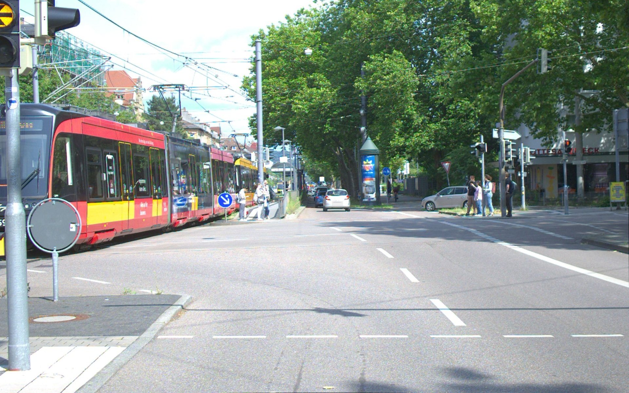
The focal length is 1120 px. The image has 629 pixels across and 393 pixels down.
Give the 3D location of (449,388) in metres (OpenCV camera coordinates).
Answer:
(1.01, 1.42, 8.22)

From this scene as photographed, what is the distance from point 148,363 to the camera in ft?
30.7

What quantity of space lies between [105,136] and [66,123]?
276cm

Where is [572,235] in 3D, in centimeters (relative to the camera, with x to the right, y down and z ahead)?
(723, 120, 3126)

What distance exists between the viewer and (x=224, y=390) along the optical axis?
26.9 feet

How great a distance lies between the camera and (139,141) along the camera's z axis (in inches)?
1238

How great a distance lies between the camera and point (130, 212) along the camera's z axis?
29.6 metres

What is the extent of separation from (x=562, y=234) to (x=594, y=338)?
69.0ft

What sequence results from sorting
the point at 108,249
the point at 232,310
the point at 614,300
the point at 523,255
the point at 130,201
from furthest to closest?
the point at 130,201
the point at 108,249
the point at 523,255
the point at 614,300
the point at 232,310

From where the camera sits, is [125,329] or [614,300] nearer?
[125,329]

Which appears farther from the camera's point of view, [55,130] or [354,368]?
[55,130]

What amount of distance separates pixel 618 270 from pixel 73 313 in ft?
35.5

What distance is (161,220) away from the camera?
3388cm

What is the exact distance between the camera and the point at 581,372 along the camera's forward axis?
886 cm

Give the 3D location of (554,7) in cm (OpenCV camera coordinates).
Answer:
(1280, -972, 5923)

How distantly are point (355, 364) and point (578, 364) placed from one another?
6.03 ft

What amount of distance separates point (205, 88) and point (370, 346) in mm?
40968

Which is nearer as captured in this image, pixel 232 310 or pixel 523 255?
pixel 232 310

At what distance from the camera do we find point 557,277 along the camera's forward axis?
18513 mm

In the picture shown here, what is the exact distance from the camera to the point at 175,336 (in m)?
11.0

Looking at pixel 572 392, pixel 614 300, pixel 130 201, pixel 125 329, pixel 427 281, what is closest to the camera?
pixel 572 392

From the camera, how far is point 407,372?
896 cm

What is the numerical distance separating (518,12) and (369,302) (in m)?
49.7
